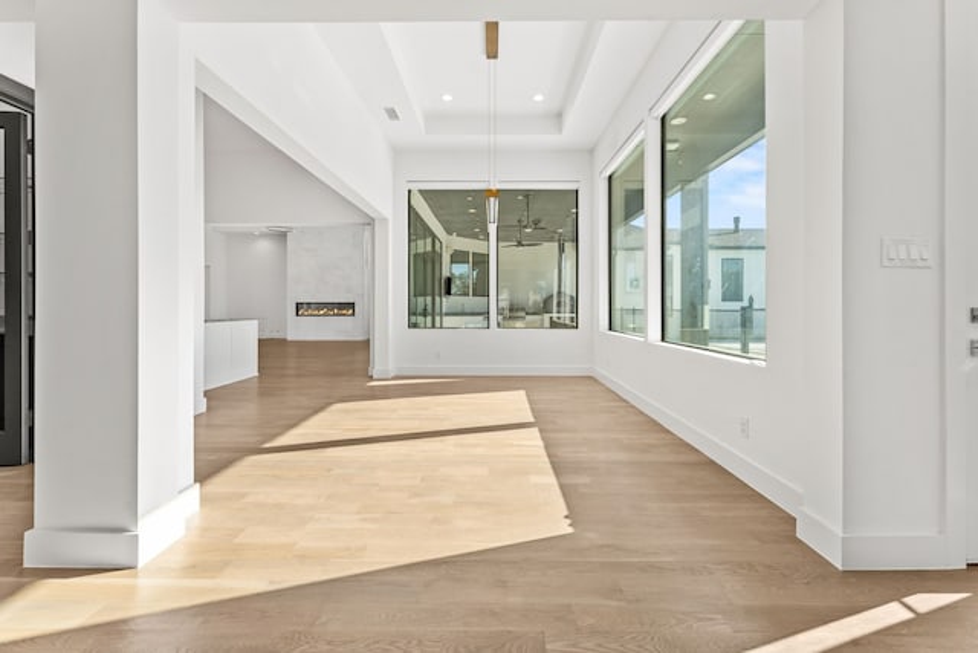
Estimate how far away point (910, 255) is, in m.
2.436
